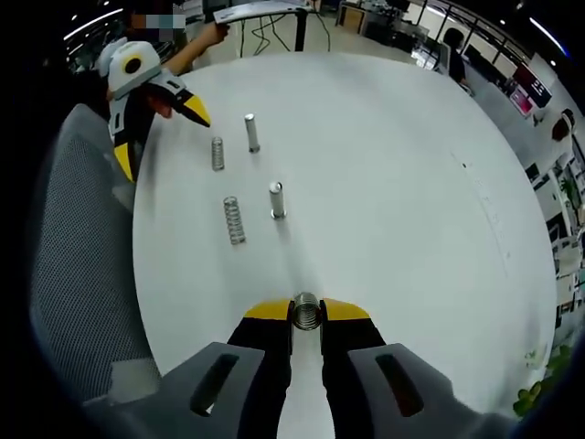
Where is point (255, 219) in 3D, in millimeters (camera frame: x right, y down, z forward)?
(-49, 4, 212)

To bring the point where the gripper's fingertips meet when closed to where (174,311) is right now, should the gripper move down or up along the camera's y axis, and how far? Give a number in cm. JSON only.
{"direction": "down", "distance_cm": 4.3}

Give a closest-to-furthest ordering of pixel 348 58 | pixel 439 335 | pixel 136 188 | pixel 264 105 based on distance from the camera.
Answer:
pixel 439 335
pixel 136 188
pixel 264 105
pixel 348 58

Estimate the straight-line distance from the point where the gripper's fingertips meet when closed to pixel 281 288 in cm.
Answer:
6.4

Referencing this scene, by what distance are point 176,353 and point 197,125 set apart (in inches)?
13.20

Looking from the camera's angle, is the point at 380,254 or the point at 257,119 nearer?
the point at 380,254

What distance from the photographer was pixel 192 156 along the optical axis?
0.799ft

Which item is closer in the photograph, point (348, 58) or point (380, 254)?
point (380, 254)

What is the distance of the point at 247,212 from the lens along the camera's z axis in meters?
0.215

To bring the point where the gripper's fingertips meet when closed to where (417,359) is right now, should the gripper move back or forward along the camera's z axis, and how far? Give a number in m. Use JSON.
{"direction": "back", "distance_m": 0.082}

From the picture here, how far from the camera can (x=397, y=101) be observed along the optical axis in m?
0.344

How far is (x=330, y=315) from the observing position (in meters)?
0.085

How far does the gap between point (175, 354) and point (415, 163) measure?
1.400 feet

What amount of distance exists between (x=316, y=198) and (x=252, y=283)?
0.396 feet

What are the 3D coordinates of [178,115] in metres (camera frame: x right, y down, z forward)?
(-0.234, -0.195, 0.284)

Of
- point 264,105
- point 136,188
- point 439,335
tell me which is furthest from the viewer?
point 264,105

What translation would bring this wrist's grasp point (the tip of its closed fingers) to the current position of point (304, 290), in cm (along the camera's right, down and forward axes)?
(0.1, 1.2, 6.0)

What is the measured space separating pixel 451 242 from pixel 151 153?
49.6cm

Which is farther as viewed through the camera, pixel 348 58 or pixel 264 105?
pixel 348 58

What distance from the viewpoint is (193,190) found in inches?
8.73

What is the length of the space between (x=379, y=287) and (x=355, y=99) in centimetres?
34.1

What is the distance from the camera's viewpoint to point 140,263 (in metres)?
0.178

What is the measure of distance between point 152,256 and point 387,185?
32.0 centimetres

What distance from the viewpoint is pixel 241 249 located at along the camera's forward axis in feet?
0.649

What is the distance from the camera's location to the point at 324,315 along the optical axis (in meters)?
0.090

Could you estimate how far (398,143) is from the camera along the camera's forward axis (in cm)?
28.3

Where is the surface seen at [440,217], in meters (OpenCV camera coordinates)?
(0.207, 0.001, 0.232)
